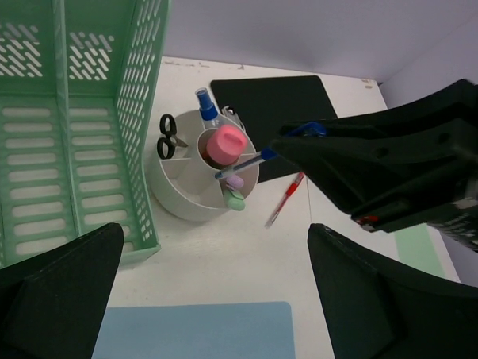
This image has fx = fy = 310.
<question>If you stuck a marker halfway between the white round divided pen cup at (191, 180) and the blue pen at (313, 129), which side of the marker would the blue pen at (313, 129) be on, left or right?</question>
<answer>right</answer>
<question>A pointer held at the blue pen at (313, 129) should indicate the white round divided pen cup at (191, 180). Which way in the image does it aim horizontally, left or right?</question>
<answer>left</answer>
<question>In a depth map where nearer surfaces are rendered brighter, which of the blue pen at (313, 129) or the white round divided pen cup at (191, 180) would appear brighter?</question>
<answer>the blue pen</answer>
